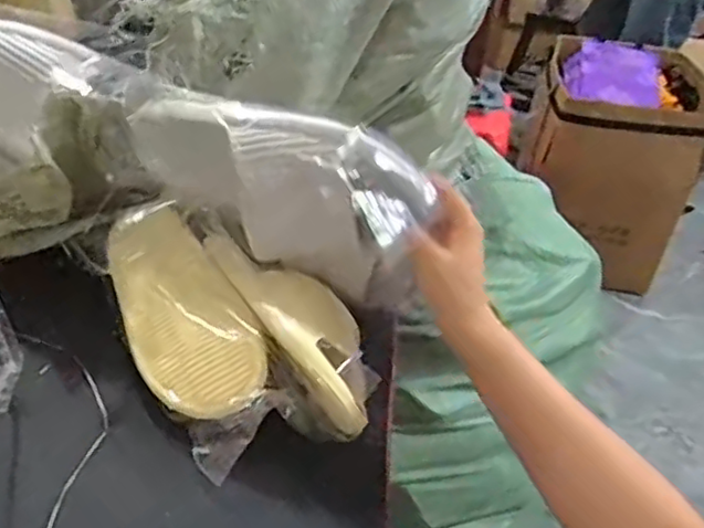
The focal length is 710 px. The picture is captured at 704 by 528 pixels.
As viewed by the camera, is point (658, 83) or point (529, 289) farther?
point (658, 83)

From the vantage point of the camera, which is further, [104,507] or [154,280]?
[154,280]

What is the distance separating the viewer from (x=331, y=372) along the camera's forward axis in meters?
0.541

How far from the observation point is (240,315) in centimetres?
59.4

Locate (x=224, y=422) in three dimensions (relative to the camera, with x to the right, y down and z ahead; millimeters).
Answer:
(-104, 130, 574)

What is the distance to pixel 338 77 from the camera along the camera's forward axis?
70.6 centimetres

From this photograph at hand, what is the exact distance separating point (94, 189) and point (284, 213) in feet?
0.741

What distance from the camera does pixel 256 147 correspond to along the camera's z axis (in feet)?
1.742

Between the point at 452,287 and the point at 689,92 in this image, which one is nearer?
the point at 452,287

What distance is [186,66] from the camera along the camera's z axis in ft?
2.077

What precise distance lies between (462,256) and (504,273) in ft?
2.161

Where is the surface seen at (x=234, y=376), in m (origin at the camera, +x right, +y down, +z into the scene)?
(-0.095, 0.091, 0.568)

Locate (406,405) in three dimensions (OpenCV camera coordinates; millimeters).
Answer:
(82, 217, 1087)

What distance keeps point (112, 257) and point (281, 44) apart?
0.844ft

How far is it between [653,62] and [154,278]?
201.1 centimetres

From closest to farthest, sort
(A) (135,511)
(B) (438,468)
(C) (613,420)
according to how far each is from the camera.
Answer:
(A) (135,511)
(B) (438,468)
(C) (613,420)

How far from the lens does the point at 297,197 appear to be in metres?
0.536

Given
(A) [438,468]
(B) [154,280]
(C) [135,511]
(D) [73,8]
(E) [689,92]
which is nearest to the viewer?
(C) [135,511]

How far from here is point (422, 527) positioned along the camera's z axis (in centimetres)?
113.7

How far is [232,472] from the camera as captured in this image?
0.546 meters

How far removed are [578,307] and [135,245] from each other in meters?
0.863

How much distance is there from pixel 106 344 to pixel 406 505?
2.163 feet

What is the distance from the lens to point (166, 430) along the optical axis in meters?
0.576
